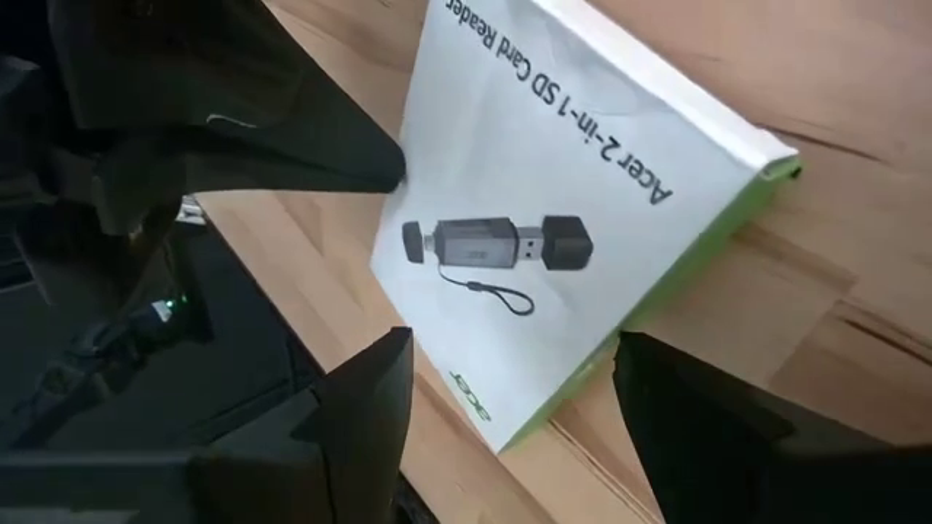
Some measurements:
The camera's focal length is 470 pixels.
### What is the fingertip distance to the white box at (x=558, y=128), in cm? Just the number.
4.9

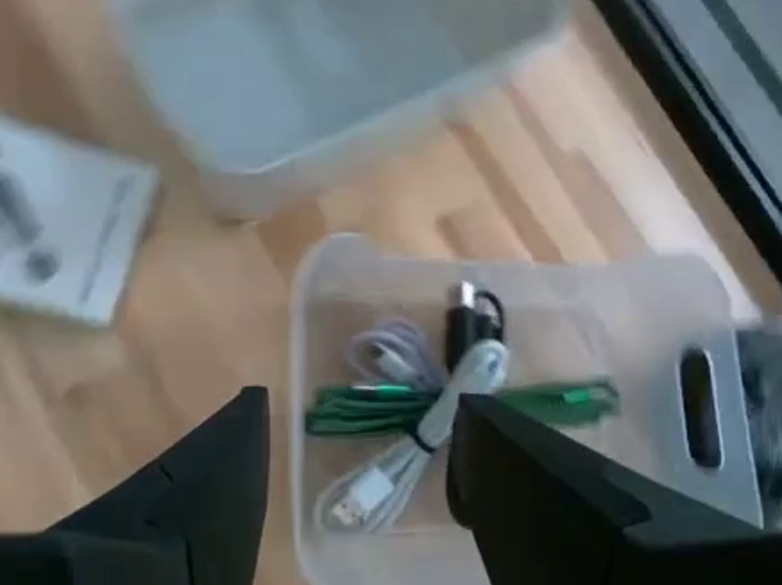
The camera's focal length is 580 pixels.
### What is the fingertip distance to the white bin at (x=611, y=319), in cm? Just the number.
27.5

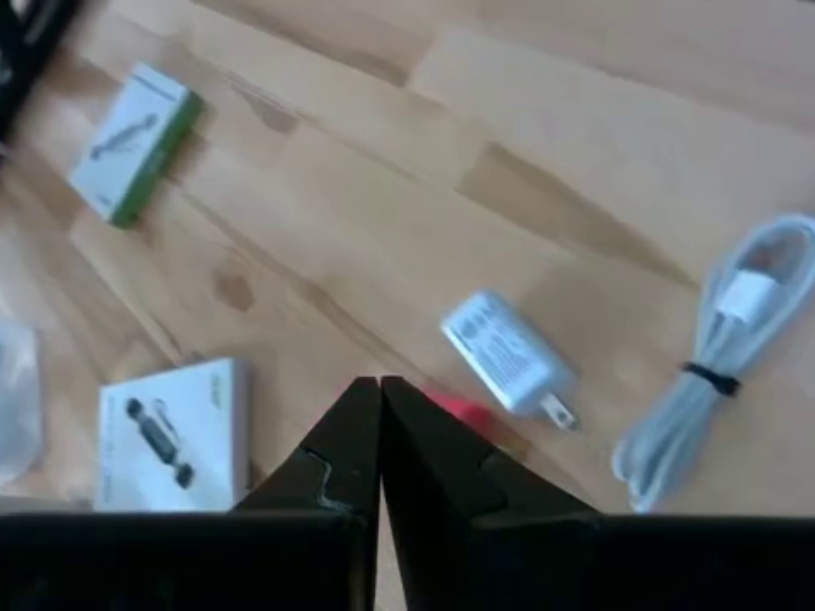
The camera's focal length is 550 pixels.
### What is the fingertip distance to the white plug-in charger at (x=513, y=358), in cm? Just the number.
11.3

